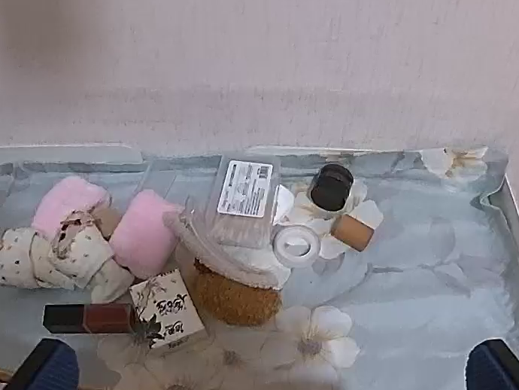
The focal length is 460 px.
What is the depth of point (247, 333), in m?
0.381
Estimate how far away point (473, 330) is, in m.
0.374
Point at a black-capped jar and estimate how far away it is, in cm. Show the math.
Position in the image: (332, 184)
Edge pixels: (323, 210), (339, 164)
Apparent span = sqrt((339 - 323)^2 + (210 - 164)^2) = 49 px
Actual span ≈ 4.7 cm
Distance from the camera = focal length * actual span / apparent span = 460 * 4.7 / 49 = 44.1 cm
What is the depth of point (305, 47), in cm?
36.3
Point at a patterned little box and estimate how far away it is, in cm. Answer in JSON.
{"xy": [165, 307], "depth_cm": 37.5}
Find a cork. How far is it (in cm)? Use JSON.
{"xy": [353, 230], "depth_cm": 42.7}
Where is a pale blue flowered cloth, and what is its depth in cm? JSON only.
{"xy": [421, 301], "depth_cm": 39.6}
